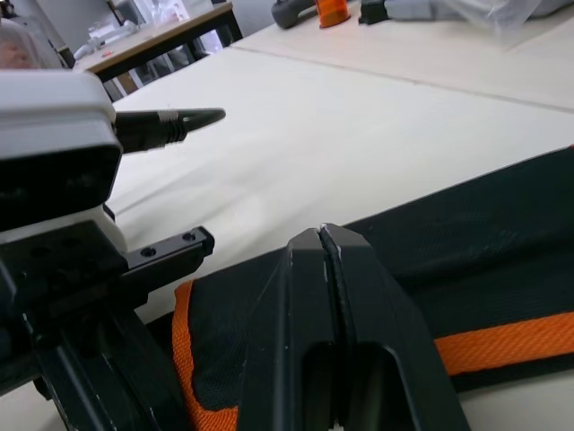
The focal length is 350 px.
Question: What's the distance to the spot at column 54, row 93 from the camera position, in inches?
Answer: 3.7in

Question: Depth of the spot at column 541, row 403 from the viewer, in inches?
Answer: 3.5in

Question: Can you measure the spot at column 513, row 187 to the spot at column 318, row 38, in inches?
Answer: 16.8in

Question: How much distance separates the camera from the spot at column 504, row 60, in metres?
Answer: 0.247m

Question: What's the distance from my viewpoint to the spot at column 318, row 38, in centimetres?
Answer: 48.9cm

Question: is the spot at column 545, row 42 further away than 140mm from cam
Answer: yes

